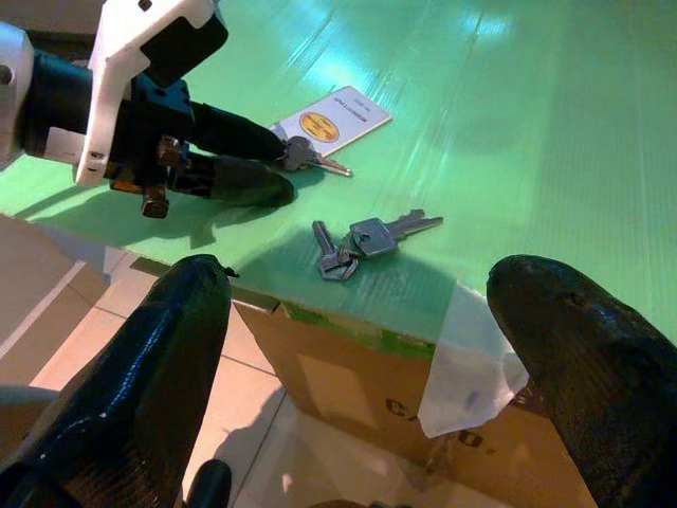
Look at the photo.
Question: Which is at a greater distance from the camera, the point at (365, 471) or the point at (386, 150)? Tell me briefly.
Answer: The more distant is the point at (365, 471).

Question: What's the distance from my viewpoint to the point at (366, 336), in mm? Tell me briefly.
Answer: I'd estimate 214 mm.

Question: distance from camera to the point at (471, 451), in mm? Tell me briefly.
Answer: Maybe 493 mm.

Question: From the point at (365, 471), how far is the point at (541, 288), in mm? Tell me briefly.
Answer: roughly 709 mm

